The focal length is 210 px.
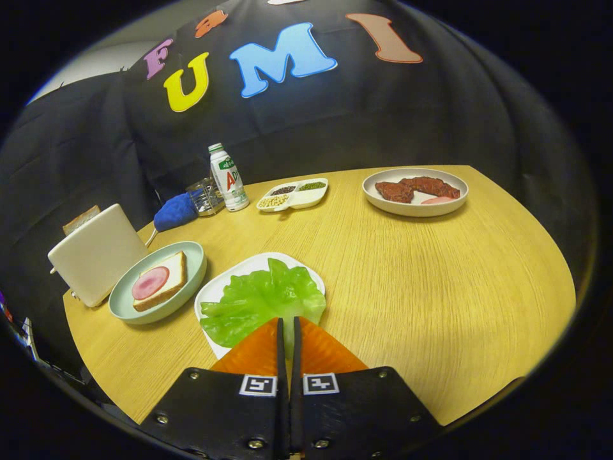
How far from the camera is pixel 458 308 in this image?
13.9 cm

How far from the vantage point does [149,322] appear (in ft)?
0.604

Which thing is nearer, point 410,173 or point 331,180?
point 410,173

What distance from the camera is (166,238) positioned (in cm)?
49.7

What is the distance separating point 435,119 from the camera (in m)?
0.456

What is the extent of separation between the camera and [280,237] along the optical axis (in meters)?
0.356

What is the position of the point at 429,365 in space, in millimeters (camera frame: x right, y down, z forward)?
(95, 112, 102)

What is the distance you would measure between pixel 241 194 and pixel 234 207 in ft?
0.152

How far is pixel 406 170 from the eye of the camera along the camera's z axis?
444mm

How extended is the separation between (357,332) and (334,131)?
2.034 ft

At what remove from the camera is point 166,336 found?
0.175 m

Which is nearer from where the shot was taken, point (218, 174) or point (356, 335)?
point (356, 335)

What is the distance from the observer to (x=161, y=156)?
0.814m

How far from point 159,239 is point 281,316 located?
552mm

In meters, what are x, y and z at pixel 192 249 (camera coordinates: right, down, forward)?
(-0.196, 0.037, 0.321)

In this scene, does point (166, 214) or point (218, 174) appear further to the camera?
point (166, 214)

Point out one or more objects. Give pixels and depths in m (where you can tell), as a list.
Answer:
- white tray (241, 269): 0.271 m
- bottle (228, 176): 0.488 m
- leafy greens (259, 300)
- bread slice (80, 218)
- blue mitt (175, 212): 0.533 m
- pale green plate (182, 291): 0.210 m

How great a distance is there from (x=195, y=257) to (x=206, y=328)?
0.193 metres
